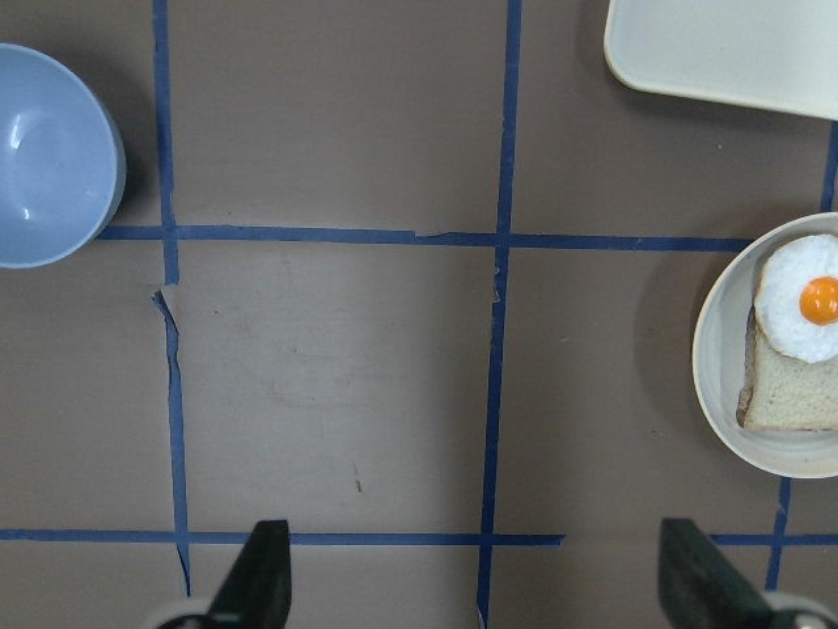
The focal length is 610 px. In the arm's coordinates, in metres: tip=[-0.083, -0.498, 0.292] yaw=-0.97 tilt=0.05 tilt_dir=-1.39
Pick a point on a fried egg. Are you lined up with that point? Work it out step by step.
Fried egg: at (795, 302)
Spot straight below the gripper: (425, 341)
Error right in the picture ≈ 0.264 m
Error up in the picture ≈ 0.025 m
Picture right, in the arm's axes = (cos(yaw), sin(yaw)) = (cos(-0.97), sin(-0.97)) = (0.565, -0.825)
Picture up, in the arm's axes = (-sin(yaw), cos(yaw)) = (0.825, 0.565)
Move = error right × picture right + error up × picture up = 0.264 × (0.565, -0.825) + 0.025 × (0.825, 0.565) = (0.170, -0.204) m
Target = tip + move = (-0.083, -0.498) + (0.170, -0.204) = (0.087, -0.702) m
Length of the move = √(0.170² + (-0.204)²) = 0.266 m
Lined up (within 0.02 m)? 0.266 ≥ 0.02, so no
